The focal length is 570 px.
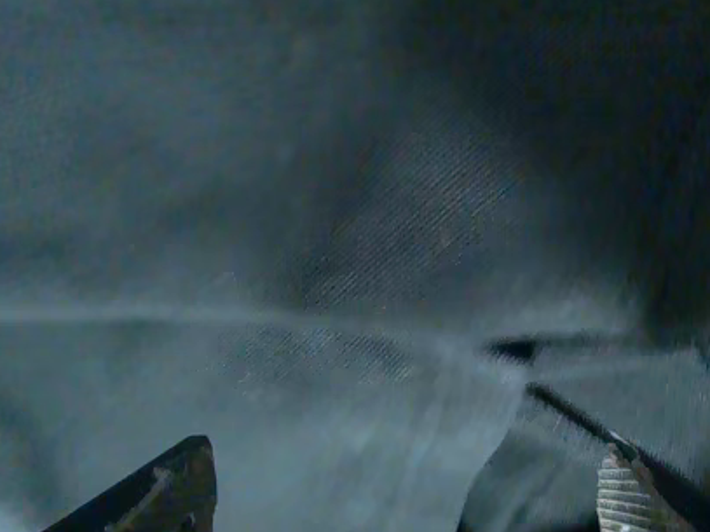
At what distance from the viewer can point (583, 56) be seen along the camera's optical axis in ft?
0.317

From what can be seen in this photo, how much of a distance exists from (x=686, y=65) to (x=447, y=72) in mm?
41

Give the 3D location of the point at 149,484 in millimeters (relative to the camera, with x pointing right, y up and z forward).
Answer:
(-27, -29, 78)

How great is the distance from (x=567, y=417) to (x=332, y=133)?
0.274 feet

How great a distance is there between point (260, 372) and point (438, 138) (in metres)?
0.071

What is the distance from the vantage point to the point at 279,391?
0.141m

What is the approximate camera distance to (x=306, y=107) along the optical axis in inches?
4.48

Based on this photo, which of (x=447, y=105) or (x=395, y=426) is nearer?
(x=447, y=105)

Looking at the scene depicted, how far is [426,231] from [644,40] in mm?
51

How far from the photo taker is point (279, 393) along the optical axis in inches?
5.55

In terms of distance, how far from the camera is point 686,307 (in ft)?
0.353

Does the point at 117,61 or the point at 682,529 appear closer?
the point at 682,529

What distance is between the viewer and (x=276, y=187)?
0.121m

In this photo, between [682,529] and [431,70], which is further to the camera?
[431,70]

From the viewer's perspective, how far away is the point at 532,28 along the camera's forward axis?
97mm

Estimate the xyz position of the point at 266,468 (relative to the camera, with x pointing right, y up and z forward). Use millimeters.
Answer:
(-23, -54, 152)

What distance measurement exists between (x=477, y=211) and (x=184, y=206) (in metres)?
0.064

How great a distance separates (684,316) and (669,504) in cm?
5.3

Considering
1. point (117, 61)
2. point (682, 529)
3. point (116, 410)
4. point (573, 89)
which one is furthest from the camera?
point (116, 410)

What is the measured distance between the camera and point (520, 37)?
9.8cm

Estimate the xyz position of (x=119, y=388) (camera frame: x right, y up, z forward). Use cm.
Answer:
(-6.3, -3.3, 15.8)

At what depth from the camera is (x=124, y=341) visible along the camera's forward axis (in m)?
0.149

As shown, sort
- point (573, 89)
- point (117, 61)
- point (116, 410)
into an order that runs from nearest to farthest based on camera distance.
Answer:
point (573, 89) < point (117, 61) < point (116, 410)
